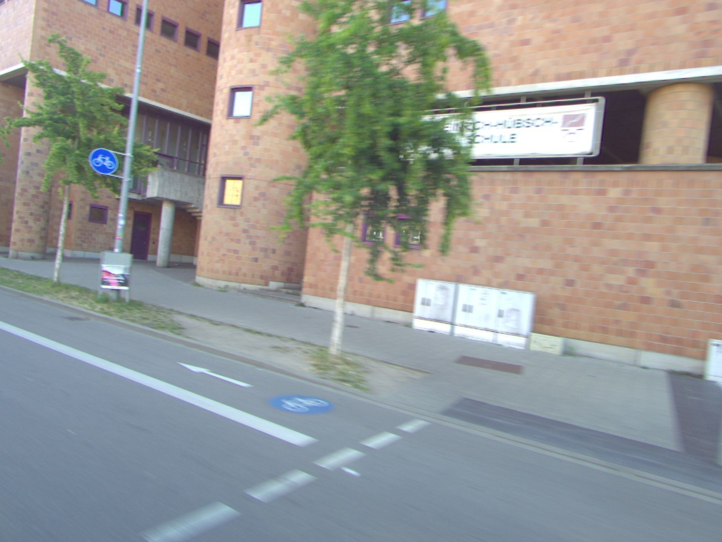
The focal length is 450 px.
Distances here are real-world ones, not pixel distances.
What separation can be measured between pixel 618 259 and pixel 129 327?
10810 mm

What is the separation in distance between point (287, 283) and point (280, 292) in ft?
1.56

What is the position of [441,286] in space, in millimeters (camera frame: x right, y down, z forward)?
(2233, 411, 12056)

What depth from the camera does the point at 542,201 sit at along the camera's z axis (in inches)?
443

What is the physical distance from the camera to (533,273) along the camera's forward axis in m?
11.3

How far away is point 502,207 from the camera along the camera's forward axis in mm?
11792

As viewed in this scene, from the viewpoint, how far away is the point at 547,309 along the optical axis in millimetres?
11018

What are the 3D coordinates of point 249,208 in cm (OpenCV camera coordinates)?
(-419, -224, 1718)

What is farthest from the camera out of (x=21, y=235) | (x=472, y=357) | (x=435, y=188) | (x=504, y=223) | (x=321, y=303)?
(x=21, y=235)

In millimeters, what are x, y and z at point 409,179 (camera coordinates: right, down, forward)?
(810, -1470, 7408)

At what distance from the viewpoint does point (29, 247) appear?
21587 mm

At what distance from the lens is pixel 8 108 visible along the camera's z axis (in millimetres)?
24306

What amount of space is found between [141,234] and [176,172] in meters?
6.32

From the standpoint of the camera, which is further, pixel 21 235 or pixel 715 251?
pixel 21 235

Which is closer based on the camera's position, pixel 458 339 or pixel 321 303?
pixel 458 339

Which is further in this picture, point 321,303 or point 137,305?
point 321,303

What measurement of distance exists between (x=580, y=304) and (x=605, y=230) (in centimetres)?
183

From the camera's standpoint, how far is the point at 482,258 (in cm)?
1200

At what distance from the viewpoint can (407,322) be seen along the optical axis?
43.0 feet

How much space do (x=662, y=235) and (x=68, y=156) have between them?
14.5 m

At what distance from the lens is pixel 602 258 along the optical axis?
10414 millimetres

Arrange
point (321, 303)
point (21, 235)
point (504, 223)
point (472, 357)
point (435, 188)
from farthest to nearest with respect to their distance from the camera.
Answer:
point (21, 235)
point (321, 303)
point (504, 223)
point (472, 357)
point (435, 188)

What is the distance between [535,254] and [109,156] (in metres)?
11.0
